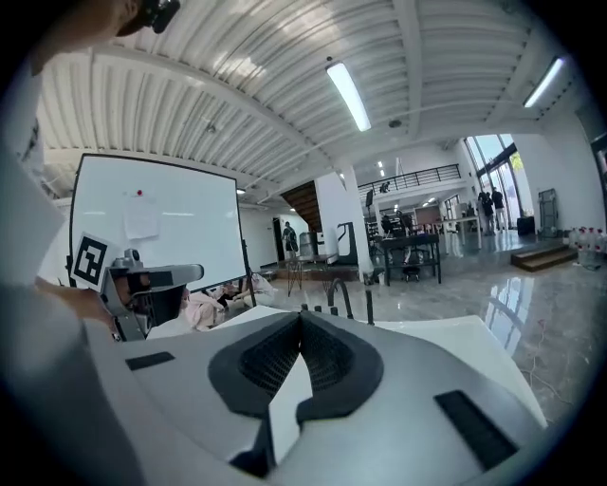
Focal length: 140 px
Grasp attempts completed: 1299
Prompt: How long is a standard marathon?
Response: About 42.2 kilometres

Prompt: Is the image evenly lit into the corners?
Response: No, the corners are dark.

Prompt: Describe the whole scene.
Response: A wide fisheye view shows a large indoor space with a ribbed white ceiling and a shiny floor. A grey gripper with black ridged fingers fills the foreground, with a whiteboard on the left. Farther back there are tables, a railed upper level, tall windows and a few people.

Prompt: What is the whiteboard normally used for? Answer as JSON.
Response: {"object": "whiteboard", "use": "writing and drawing with erasable markers"}

Prompt: What distance separates the surface at x=248, y=110 from the camera? Round it.
Response: 4 ft.

Prompt: What is the depth value of the surface at x=211, y=174? Round it.
Response: 3 ft.

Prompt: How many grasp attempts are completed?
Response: 1299 grasp attempts

